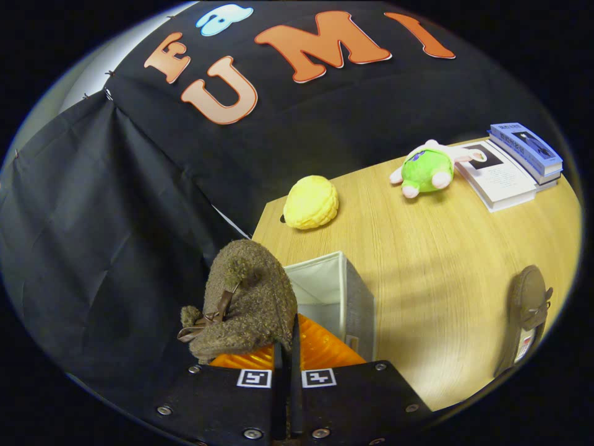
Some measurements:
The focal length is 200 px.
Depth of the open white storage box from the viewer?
The open white storage box has a depth from the camera of 19.4 centimeters.
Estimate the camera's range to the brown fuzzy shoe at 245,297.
The camera sees the brown fuzzy shoe at 245,297 at a depth of 12.0 centimeters.
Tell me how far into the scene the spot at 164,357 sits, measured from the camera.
The depth at the spot at 164,357 is 51.3 centimeters.
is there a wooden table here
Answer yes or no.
Yes
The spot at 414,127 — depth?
Along the camera's viewing axis, the spot at 414,127 is 53.1 centimeters out.
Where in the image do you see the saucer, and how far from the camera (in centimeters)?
I can't see the saucer here.
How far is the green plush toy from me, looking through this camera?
From where the picture was taken, the green plush toy is about 34.9 centimeters away.
